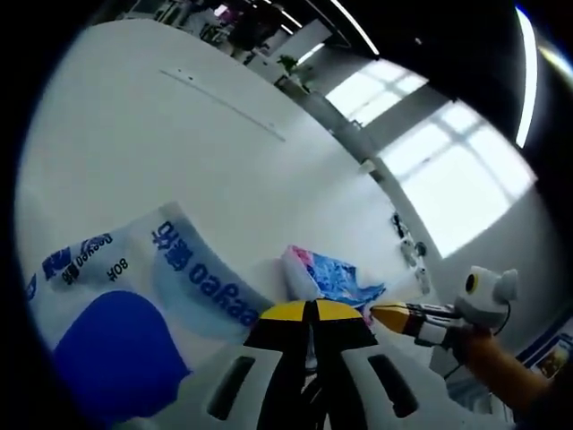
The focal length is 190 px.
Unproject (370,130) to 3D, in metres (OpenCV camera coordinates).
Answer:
(1.041, -1.431, 2.676)

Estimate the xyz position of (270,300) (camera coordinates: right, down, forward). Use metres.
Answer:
(-0.027, 0.064, 0.138)

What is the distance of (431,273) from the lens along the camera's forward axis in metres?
1.700

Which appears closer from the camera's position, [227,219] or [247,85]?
[227,219]

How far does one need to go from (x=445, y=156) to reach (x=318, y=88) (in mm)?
3402

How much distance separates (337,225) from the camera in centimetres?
32.6

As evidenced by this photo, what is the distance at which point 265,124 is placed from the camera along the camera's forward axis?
1.123ft

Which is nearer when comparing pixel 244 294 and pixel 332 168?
pixel 244 294

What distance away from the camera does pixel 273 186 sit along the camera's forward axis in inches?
9.34

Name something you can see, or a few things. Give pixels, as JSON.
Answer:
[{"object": "white-and-blue wipes bag", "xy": [125, 300]}]

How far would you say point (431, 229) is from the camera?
5.965 ft

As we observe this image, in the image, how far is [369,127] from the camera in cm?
269.8

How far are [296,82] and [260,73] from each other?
2.184 feet

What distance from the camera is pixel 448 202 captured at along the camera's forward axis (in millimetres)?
1736

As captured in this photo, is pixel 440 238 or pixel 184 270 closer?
pixel 184 270

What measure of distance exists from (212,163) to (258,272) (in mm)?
118

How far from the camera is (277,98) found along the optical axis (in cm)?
58.2

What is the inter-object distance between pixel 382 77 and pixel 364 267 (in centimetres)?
399.5
